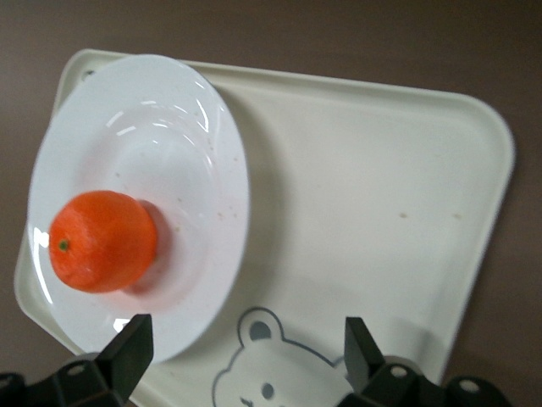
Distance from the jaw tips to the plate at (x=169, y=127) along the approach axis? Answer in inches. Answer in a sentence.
In the pointing direction, the distance still to close between the jaws and the plate at (x=169, y=127) is 4 inches.
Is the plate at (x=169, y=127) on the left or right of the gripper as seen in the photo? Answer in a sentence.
To bring the tool in line with the plate at (x=169, y=127), nudge it left.
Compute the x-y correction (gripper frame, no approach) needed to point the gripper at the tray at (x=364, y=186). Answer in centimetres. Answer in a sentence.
In the gripper frame, pointing the fingers straight at the tray at (x=364, y=186) calls for a shift of 7 centimetres right and 7 centimetres up.
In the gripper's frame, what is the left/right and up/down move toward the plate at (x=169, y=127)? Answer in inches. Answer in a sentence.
The alignment correction needed for the plate at (x=169, y=127) in the tool frame is 3 inches left and 4 inches up.
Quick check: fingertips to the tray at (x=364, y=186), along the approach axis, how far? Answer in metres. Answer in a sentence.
Along the tool axis, the tray at (x=364, y=186) sits beyond the tool tip by 0.04 metres.
